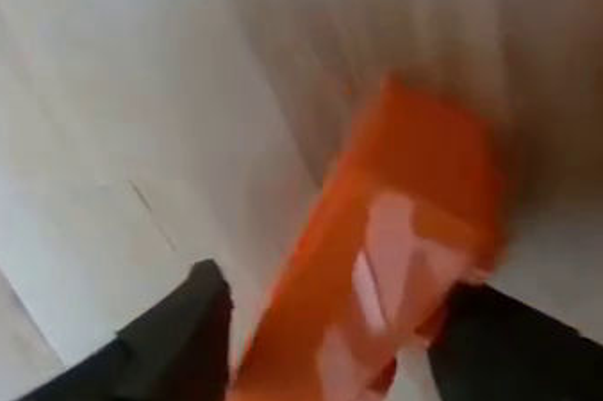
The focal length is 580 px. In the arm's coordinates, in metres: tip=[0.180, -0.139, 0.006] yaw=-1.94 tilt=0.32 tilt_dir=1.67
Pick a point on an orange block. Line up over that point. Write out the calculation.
Orange block: at (375, 268)
Where the gripper would land: (324, 292)
Offset right in the image ~ 0.011 m
Offset up in the image ~ 0.022 m
Image right, in the arm's axes = (cos(yaw), sin(yaw)) = (cos(-1.94), sin(-1.94)) = (-0.361, -0.933)
Image up, in the arm's axes = (-sin(yaw), cos(yaw)) = (0.933, -0.361)
Move = offset right * image right + offset up * image up = 0.011 * (-0.361, -0.933) + 0.022 * (0.933, -0.361) = (0.017, -0.018) m
New position = tip + move = (0.180, -0.139) + (0.017, -0.018) = (0.197, -0.157) m
Length of the move = sqrt(0.017**2 + (-0.018)**2) = 0.025 m
Lined up already (within 0.02 m)? 0.025 >= 0.02, so no
